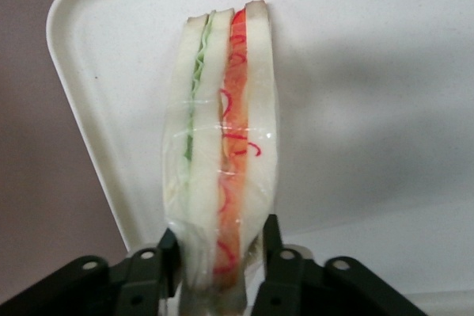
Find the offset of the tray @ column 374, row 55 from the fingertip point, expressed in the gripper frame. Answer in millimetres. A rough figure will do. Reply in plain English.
Seen from the gripper's frame, the fingertips reach the tray @ column 374, row 55 by moving 83 mm right, 92 mm up and 26 mm forward.

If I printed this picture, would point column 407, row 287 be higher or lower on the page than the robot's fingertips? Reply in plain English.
In the picture, point column 407, row 287 appears lower than the robot's fingertips.

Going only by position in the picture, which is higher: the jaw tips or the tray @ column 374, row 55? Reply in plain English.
In the picture, the tray @ column 374, row 55 appears higher than the jaw tips.

